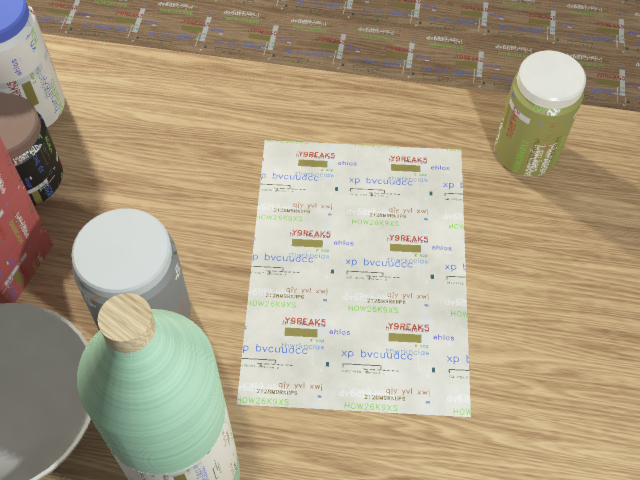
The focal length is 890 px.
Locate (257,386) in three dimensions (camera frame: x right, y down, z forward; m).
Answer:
(-0.057, 0.133, 0.808)

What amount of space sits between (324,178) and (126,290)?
0.927ft

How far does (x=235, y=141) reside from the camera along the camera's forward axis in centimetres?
95.0

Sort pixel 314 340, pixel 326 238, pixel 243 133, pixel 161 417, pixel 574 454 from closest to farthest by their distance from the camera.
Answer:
pixel 161 417, pixel 574 454, pixel 314 340, pixel 326 238, pixel 243 133

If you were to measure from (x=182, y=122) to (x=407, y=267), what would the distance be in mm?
295

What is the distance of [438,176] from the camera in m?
0.929

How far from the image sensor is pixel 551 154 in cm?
89.7

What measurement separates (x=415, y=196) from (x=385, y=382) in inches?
8.17

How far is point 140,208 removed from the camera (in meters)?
0.905

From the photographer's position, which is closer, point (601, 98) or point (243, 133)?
point (243, 133)

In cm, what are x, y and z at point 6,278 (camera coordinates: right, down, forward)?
(-28.8, 3.5, 81.7)

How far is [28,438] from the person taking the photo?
77.7cm

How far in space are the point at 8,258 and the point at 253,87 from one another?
333 mm

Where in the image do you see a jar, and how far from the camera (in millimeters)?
(539, 112), 840 millimeters

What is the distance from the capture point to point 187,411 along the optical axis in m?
0.547

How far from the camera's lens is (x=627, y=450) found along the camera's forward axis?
0.781 metres

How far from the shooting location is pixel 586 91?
1.926 m

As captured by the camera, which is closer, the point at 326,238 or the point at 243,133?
the point at 326,238
